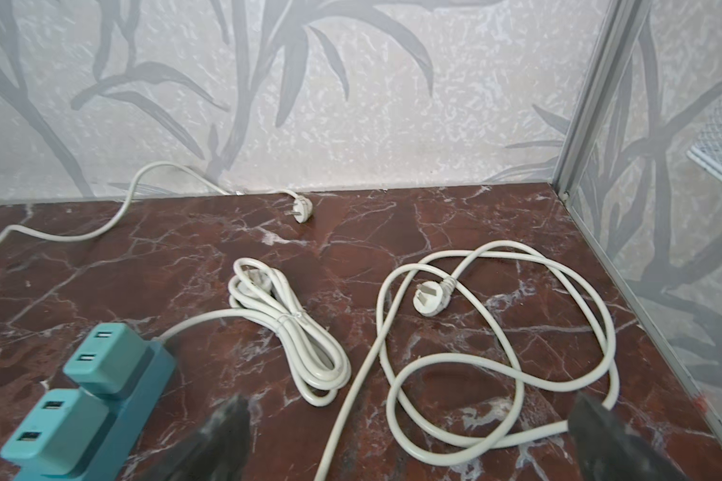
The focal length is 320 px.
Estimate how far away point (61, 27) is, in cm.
40.4
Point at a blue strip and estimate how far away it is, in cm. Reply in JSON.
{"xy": [149, 374], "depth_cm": 28.7}
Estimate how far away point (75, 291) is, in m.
0.39
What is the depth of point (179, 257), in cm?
42.4
